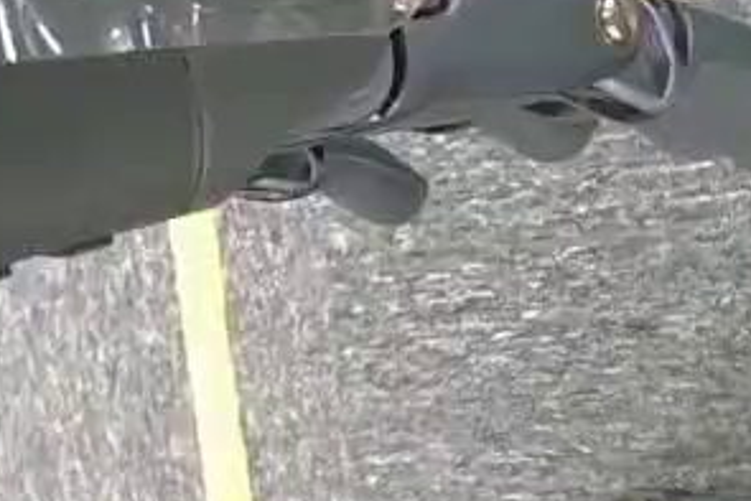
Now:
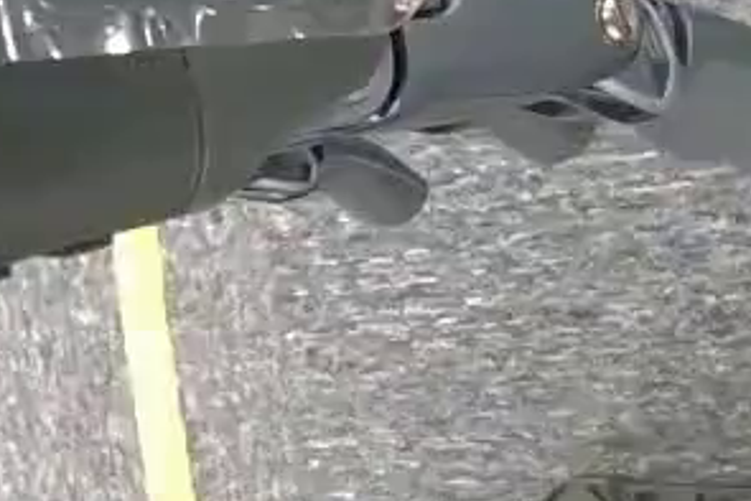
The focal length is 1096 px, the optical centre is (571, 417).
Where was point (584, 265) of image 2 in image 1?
[641, 277]
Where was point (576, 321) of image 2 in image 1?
[633, 333]
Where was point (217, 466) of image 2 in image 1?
[277, 483]
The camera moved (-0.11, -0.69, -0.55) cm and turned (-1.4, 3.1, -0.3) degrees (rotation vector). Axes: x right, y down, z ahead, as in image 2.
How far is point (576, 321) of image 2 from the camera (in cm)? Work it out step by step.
Same point in image 1: (633, 333)
Lens distortion: small
Without the rotation = (633, 333) rotated by (1.4, -3.1, 0.3) degrees = (574, 306)
Disparity in y = 306 - 321 = -15 px
Pixels from centre = 306 - 417 = -111 px
Depth = (focal length * move down - pixels from centre * move ahead) / disparity = (1096 * (-0.69) - (-111) * (-0.55)) / (-15) = (-756.24 - 61.05) / (-15) = -817.29 / (-15) = 54.5 cm
